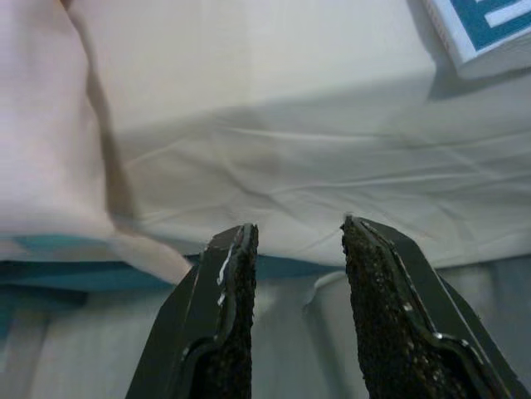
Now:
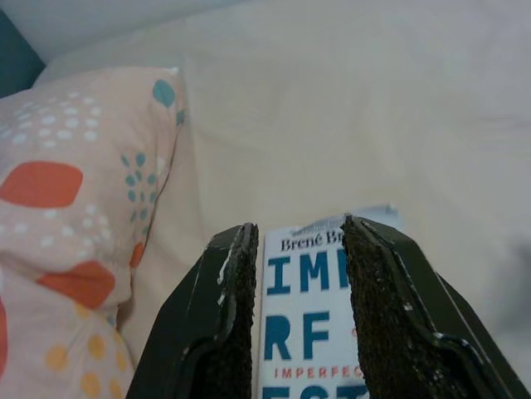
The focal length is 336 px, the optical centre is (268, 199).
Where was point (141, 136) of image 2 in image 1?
out of view
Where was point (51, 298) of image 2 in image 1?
out of view
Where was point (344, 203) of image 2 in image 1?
out of view
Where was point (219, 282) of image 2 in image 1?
on the gripper
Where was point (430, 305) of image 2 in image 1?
on the gripper
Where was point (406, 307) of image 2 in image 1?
on the gripper
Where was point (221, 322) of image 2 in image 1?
on the gripper
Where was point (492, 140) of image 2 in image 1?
out of view
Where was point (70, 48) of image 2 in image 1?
out of view
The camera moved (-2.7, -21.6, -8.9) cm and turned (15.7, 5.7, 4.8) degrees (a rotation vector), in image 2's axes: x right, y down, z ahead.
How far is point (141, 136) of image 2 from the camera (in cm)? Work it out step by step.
Match in image 1: out of view, so can't triangulate
Depth by eye ≈ 40.9 cm
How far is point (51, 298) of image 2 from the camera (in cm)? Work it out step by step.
Match in image 1: out of view, so can't triangulate
Depth by eye ≈ 22.6 cm
